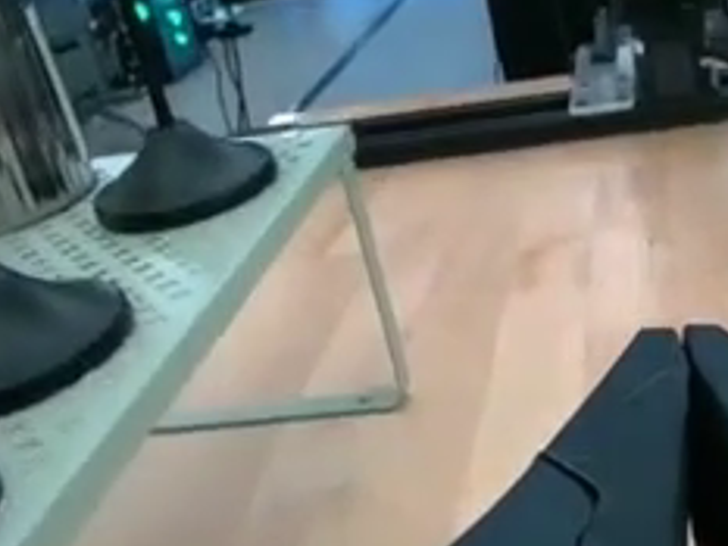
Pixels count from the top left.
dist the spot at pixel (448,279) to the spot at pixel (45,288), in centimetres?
32.7 cm
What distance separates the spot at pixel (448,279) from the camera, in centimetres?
60.8 cm
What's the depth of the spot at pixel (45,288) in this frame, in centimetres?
31.3 cm
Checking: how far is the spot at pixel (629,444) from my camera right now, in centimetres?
7.5 cm
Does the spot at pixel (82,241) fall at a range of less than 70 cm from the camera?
yes
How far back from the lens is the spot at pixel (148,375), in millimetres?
290 mm
